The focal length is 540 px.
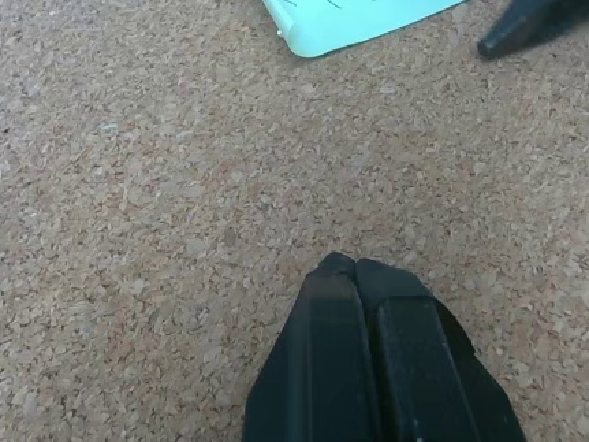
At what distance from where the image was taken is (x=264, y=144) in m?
0.123

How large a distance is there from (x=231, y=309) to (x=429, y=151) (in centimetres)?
5.5

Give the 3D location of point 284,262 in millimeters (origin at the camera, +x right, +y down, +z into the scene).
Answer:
(-2, 8, 108)

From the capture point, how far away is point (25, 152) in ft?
0.424

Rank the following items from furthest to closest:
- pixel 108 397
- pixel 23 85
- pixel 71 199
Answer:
1. pixel 23 85
2. pixel 71 199
3. pixel 108 397

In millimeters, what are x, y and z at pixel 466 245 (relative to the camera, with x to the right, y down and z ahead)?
(34, 5, 106)

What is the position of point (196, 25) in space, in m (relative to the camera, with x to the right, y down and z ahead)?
(-0.026, -0.053, 0.146)

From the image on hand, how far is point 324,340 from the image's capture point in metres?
0.068

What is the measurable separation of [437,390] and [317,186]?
63 millimetres

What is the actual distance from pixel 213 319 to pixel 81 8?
0.105 metres

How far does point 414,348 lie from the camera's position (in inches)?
2.57

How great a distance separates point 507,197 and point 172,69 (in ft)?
0.285

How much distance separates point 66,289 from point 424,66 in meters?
0.096

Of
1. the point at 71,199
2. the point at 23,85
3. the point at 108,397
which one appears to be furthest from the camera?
the point at 23,85

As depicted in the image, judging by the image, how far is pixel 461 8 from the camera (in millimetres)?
140

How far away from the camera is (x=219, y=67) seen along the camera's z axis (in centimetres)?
13.7

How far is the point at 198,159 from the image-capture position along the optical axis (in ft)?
0.403

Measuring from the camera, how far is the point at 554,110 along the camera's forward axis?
12.0cm

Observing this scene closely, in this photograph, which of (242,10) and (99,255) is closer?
(99,255)

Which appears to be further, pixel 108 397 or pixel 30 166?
pixel 30 166

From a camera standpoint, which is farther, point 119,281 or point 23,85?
point 23,85

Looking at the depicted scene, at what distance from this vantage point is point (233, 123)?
0.418 ft

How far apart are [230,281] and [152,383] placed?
0.078ft
